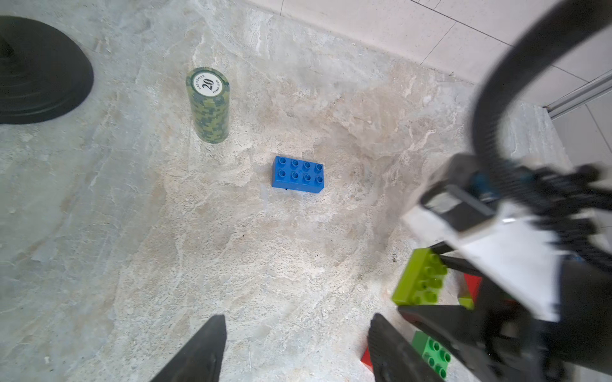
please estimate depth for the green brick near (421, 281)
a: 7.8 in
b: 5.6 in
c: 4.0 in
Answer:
a
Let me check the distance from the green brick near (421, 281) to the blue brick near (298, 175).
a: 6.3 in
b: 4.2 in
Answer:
a
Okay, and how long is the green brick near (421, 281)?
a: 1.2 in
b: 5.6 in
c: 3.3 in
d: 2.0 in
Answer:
d
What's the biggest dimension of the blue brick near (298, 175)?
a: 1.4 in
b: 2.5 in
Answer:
b
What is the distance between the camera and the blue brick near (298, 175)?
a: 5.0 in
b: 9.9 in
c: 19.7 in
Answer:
b
